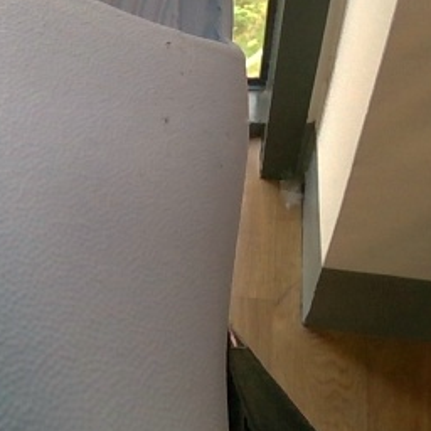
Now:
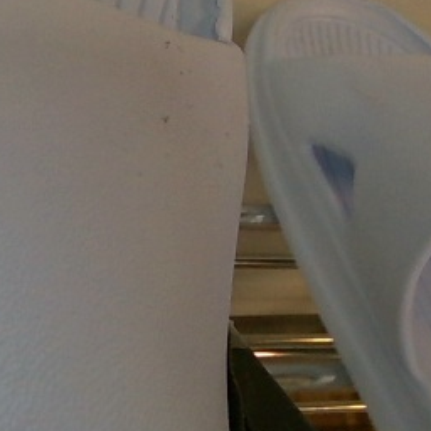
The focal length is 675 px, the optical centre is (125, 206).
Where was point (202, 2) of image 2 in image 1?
moved
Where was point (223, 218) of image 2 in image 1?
moved
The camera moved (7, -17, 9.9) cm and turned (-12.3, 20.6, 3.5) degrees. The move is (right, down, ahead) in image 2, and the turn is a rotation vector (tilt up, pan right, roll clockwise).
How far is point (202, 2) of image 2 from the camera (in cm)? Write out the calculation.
Match in image 1: it moved, so can't triangulate
Depth by eye ≈ 10.1 cm
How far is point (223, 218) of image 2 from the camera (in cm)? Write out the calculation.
Match in image 1: it moved, so can't triangulate
Depth by eye ≈ 8.0 cm
